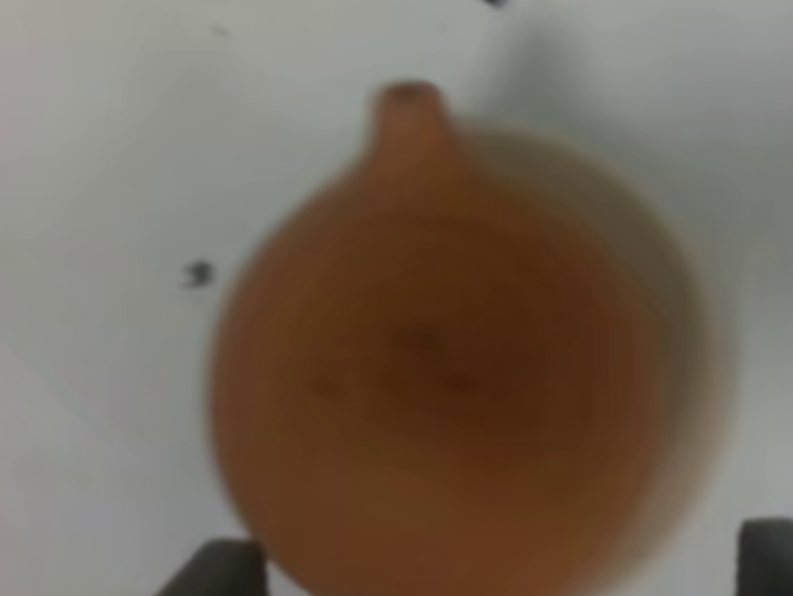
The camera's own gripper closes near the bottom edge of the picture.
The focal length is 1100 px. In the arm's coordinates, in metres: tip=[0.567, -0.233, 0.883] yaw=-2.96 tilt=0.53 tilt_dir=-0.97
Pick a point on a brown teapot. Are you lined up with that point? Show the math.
Brown teapot: at (440, 370)
Where the gripper would land: (581, 484)
Error right in the picture ≈ -0.016 m
Error up in the picture ≈ 0.023 m
Picture right, in the arm's axes = (cos(yaw), sin(yaw)) = (cos(-2.96), sin(-2.96)) = (-0.984, -0.181)
Picture up, in the arm's axes = (-sin(yaw), cos(yaw)) = (0.181, -0.984)
Move = error right × picture right + error up × picture up = -0.016 × (-0.984, -0.181) + 0.023 × (0.181, -0.984) = (0.020, -0.020) m
Goal = tip + move = (0.567, -0.233) + (0.020, -0.020) = (0.587, -0.253) m
Length of the move = √(0.020² + (-0.020)²) = 0.028 m
Lined up (within 0.02 m)? 0.028 ≥ 0.02, so no
